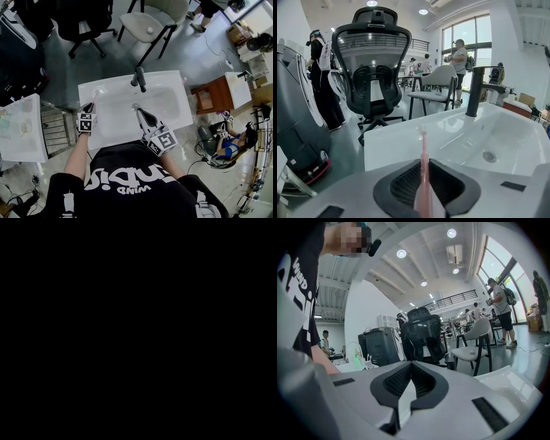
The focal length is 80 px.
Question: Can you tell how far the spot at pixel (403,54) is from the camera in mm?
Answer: The depth is 593 mm.

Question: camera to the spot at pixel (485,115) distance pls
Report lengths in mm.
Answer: About 263 mm.

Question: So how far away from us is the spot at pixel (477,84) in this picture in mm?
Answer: Approximately 228 mm.

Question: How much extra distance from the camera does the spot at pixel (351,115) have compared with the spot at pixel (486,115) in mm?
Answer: Depth difference is 1155 mm.

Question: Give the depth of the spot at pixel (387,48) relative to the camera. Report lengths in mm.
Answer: About 507 mm from the camera.

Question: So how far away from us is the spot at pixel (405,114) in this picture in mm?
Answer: Looks like 1456 mm.

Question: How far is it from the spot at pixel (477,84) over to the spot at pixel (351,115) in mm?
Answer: ~1855 mm

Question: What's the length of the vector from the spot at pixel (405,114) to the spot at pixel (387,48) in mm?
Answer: It comes to 1080 mm.

